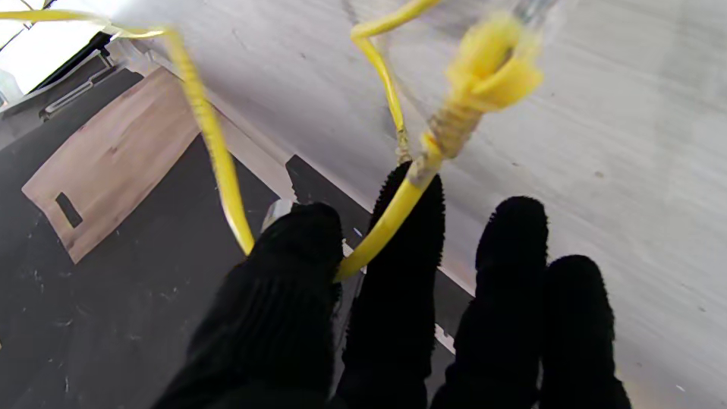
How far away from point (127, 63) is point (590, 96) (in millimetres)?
897

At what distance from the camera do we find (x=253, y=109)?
1.542 ft

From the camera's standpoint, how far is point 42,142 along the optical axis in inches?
27.62

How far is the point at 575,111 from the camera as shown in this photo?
144 mm

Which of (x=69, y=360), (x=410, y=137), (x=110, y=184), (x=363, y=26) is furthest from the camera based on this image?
(x=110, y=184)

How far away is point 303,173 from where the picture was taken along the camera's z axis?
0.563 meters

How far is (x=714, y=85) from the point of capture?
10.6 cm

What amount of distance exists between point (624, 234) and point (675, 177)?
0.169 feet

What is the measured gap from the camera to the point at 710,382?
9.57 inches

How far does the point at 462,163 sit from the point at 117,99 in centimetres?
68.2

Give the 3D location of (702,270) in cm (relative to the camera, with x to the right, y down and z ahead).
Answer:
(13.4, 2.6, 16.7)

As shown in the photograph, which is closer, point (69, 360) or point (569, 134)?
point (569, 134)

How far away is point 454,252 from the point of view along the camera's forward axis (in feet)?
1.273

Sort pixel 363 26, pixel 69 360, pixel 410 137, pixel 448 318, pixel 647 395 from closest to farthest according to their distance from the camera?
pixel 363 26 → pixel 410 137 → pixel 647 395 → pixel 448 318 → pixel 69 360

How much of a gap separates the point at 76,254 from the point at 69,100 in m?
0.389

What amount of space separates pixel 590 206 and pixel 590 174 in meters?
0.024

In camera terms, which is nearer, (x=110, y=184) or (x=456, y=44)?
(x=456, y=44)

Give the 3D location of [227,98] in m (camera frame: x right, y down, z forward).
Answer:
(-0.172, -0.133, 0.523)

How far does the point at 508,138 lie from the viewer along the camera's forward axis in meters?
0.184

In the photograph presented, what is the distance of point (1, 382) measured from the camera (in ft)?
1.690

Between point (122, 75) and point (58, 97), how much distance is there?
0.522 ft

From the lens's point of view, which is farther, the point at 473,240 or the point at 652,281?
the point at 473,240

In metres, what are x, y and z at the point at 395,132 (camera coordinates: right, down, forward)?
(0.019, -0.043, 0.251)
